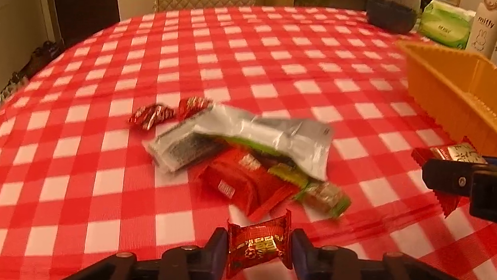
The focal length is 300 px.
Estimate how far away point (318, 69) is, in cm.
39.3
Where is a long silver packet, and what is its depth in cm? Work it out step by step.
Position in the image: (300, 139)
Edges: (210, 109), (328, 154)
Apparent size = √((328 - 210)² + (154 - 109)²) = 126 px
Actual size ≈ 10.6 cm
Distance = focal length · actual size / apparent size = 300 · 10.6 / 126 = 25.2 cm
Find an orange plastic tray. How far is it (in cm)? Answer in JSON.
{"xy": [491, 94], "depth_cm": 36.3}
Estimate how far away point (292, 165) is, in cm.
23.1
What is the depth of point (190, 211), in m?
0.213
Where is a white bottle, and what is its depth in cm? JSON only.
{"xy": [488, 18], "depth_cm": 44.3}
